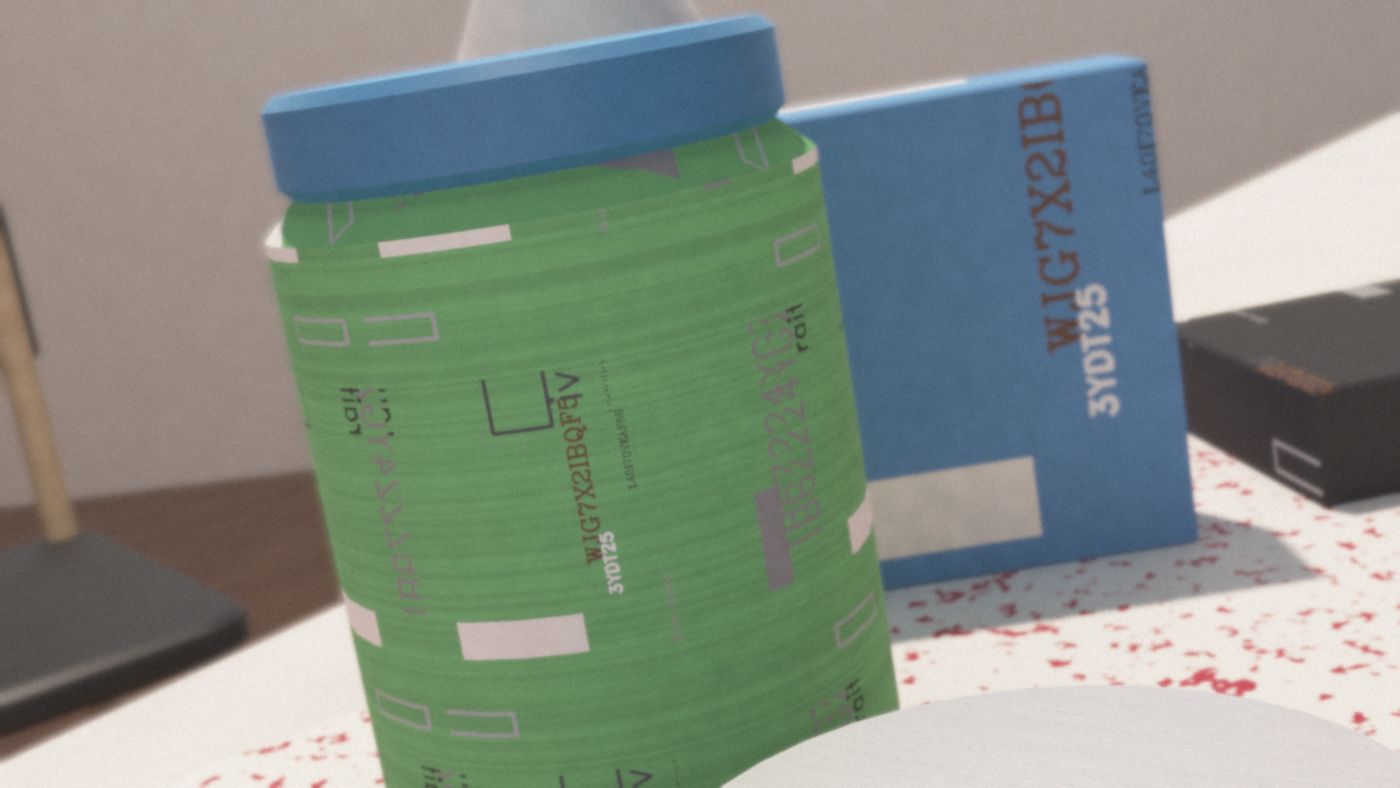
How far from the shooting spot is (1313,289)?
56.2cm

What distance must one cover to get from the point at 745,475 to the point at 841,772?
0.06 metres

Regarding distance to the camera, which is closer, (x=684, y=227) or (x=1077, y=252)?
(x=684, y=227)

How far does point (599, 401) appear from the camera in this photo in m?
0.23

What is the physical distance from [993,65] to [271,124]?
126.45 inches

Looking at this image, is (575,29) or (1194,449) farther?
(1194,449)

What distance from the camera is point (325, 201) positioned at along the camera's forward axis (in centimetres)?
23.7

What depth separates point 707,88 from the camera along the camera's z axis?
23.2 centimetres

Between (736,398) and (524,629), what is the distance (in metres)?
0.04

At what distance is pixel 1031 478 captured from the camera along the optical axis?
339mm

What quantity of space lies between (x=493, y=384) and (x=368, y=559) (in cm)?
3.6

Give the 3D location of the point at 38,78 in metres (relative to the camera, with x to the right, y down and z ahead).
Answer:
(-1.375, -0.656, 3.650)

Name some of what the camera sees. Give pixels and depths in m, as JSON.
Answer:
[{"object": "jar", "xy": [581, 411], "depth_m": 0.227}]

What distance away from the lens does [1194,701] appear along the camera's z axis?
192 mm

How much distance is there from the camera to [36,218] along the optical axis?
3.73 m

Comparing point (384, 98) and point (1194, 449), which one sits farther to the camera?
point (1194, 449)

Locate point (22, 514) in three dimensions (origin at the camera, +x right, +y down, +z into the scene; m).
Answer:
(-1.468, 0.261, 3.805)

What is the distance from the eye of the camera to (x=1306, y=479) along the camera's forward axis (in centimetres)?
35.5
